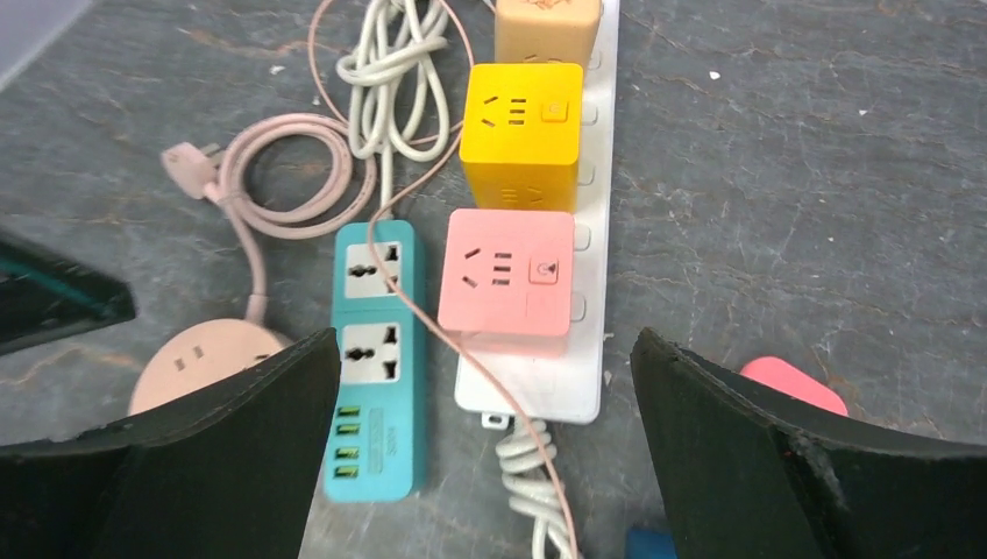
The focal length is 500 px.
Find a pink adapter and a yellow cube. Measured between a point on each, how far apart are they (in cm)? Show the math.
Pink adapter: pixel (505, 297), depth ≈ 22.4 cm
Yellow cube: pixel (519, 150), depth ≈ 24.5 cm
Difference across the image ≈ 7.1 cm
Depth difference = 24.5 - 22.4 = 2.1 cm
Distance = √(difference across the image² + depth difference²) = √(7.1² + 2.1²) = 7.4 cm
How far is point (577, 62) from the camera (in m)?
0.29
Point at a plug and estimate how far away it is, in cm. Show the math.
Position in the image: (190, 162)
Opposite edges: (177, 144), (213, 181)
Apparent size = √((213 - 177)² + (181 - 144)²) = 52 px
True size ≈ 3.2 cm
Distance = focal length × true size / apparent size = 500 × 3.2 / 52 = 30.8 cm
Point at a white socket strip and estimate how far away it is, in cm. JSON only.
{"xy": [553, 384], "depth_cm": 26.9}
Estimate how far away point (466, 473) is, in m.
0.29
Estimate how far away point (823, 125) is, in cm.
33.2
